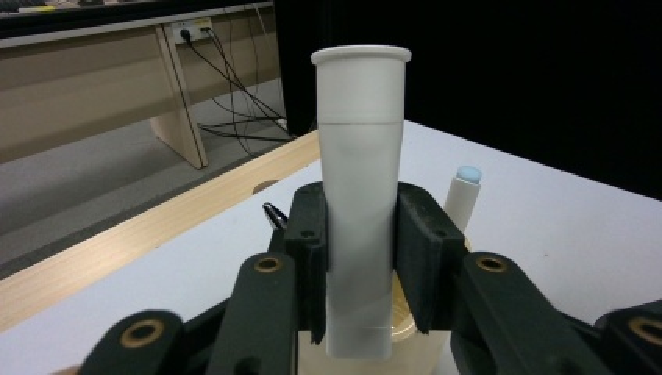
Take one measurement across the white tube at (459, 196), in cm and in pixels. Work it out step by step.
Physical size ~ 1.1 cm
Edges: (449, 193), (474, 201)
Apparent size = sqrt((474 - 449)**2 + (201 - 193)**2) = 26 px
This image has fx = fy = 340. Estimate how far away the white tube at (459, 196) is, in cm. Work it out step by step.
Depth = focal length * physical size / apparent size = 340 * 1.1 / 26 = 14.4 cm
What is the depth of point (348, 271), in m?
0.095
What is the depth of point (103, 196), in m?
1.621
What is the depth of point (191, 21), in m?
1.431
